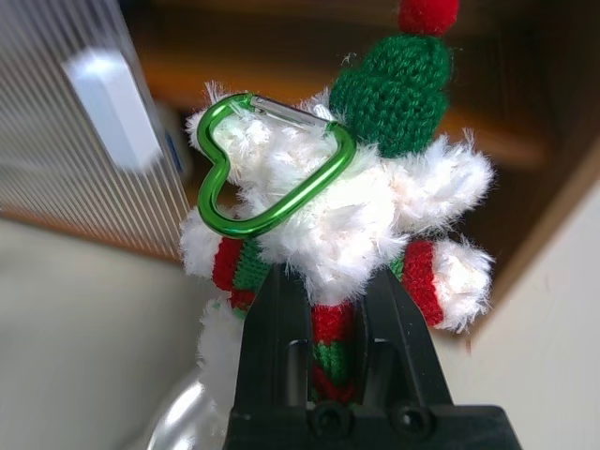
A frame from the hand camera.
Report the point-to-point distance between the green heart-shaped clip @ (268, 164) and the point at (207, 135). 1.9 cm
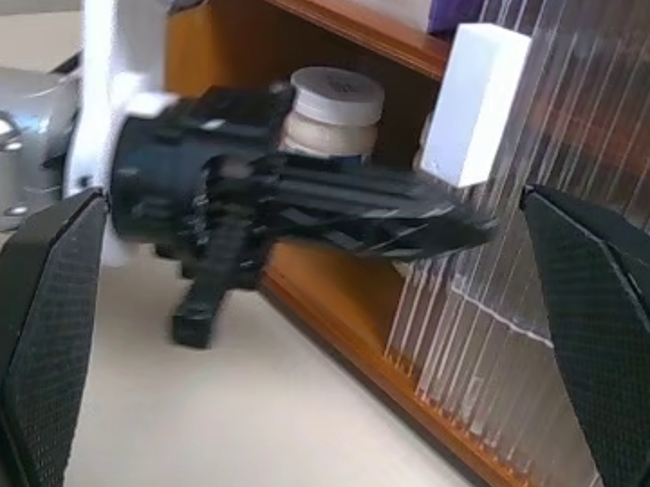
Report the point-to-point distance between the point at (273, 399) and the point at (584, 67). 20.2 cm
